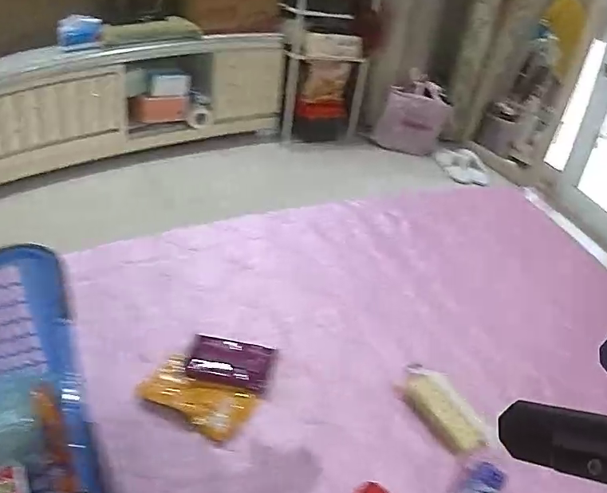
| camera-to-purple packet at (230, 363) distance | 37 centimetres |
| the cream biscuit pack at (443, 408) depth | 36 centimetres |
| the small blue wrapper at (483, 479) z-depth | 31 centimetres |
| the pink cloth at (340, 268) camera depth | 51 centimetres |
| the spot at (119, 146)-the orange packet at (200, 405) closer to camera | The orange packet at (200, 405) |
